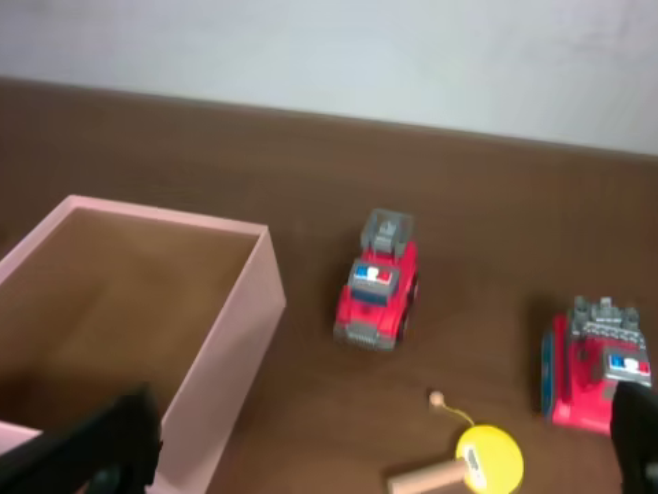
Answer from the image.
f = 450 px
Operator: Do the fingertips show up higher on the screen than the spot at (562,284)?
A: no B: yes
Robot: A
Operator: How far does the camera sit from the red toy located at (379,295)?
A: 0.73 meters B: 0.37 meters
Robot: B
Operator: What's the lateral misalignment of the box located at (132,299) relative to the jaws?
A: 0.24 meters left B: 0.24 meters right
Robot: A
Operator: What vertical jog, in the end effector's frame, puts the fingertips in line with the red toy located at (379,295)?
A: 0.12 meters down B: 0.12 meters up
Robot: A
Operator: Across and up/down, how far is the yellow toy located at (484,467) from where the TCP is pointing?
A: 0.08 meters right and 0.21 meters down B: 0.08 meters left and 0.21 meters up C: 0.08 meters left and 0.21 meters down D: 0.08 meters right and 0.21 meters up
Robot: A
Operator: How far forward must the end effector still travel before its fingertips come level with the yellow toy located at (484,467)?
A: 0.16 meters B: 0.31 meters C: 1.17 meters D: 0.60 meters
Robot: A
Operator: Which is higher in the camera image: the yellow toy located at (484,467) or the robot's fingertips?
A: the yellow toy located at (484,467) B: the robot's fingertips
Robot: B
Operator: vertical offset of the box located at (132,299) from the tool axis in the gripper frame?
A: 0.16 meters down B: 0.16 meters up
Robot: A
